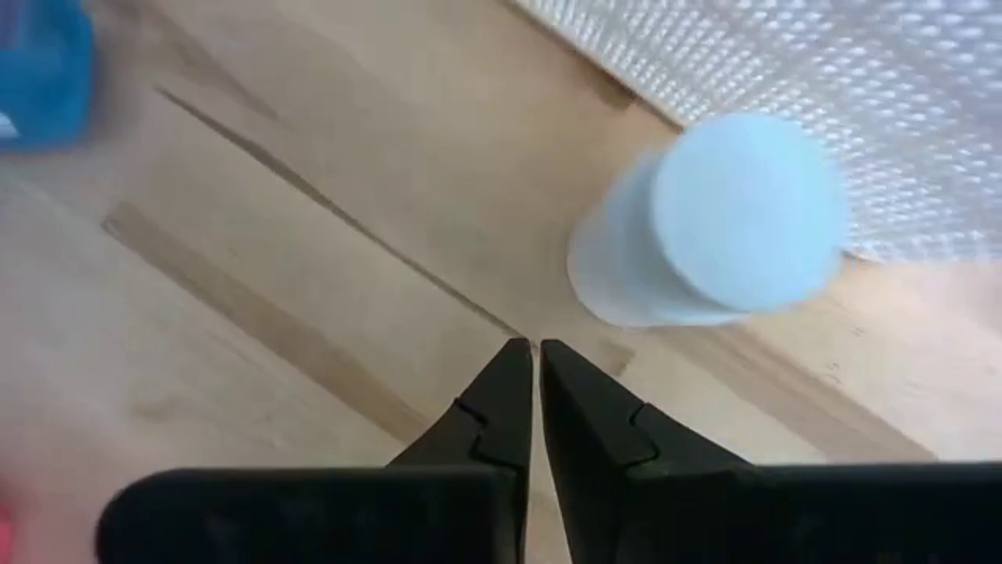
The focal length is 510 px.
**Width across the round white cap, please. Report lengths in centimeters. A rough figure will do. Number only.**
3

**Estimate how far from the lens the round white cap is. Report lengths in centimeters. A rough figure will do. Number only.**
9

